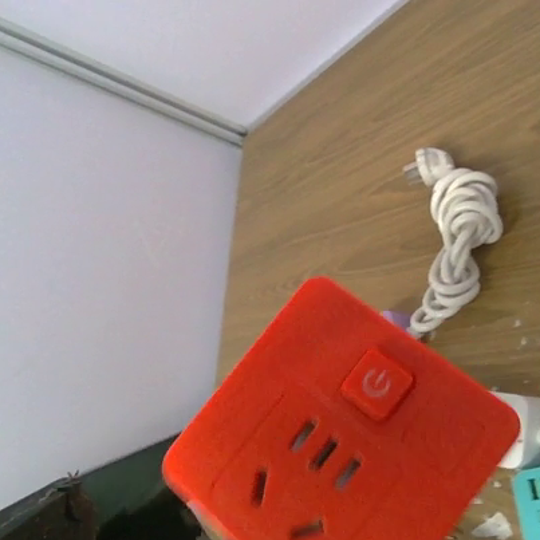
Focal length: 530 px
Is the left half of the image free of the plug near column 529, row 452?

Yes.

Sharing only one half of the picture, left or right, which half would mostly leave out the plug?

Left.

